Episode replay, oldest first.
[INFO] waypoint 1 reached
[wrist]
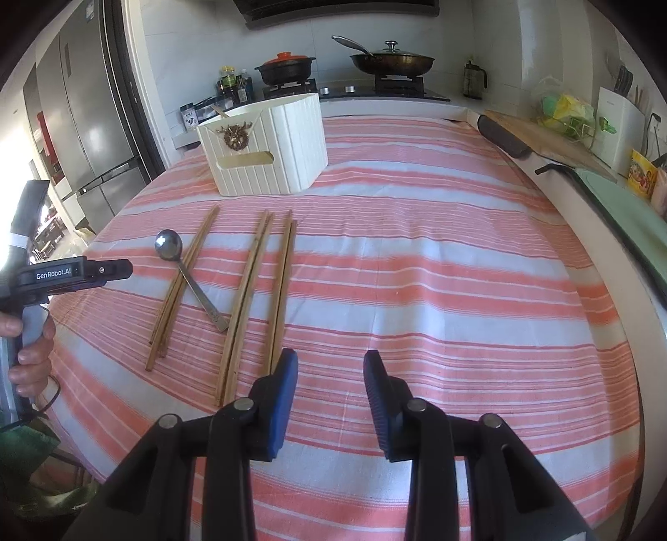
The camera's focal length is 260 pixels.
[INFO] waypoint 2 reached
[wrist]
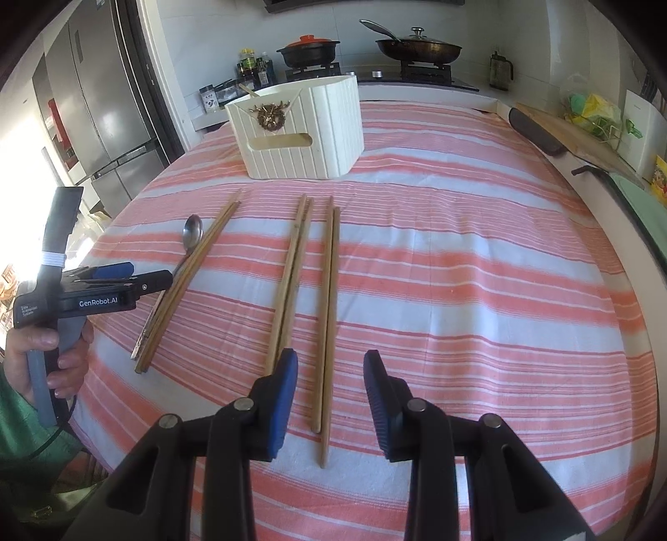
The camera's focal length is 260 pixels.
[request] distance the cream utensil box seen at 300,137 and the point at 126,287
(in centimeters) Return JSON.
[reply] {"answer_cm": 24.8}
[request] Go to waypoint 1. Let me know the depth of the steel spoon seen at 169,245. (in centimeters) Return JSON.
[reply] {"answer_cm": 25.5}
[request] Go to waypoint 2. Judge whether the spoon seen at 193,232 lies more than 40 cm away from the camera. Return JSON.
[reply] {"answer": false}
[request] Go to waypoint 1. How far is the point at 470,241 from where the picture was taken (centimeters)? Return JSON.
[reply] {"answer_cm": 22.7}
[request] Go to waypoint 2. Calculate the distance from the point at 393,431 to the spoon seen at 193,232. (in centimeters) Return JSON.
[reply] {"answer_cm": 27.1}
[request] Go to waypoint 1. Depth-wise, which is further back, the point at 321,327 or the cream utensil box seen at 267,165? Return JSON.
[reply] {"answer": "cream utensil box seen at 267,165"}
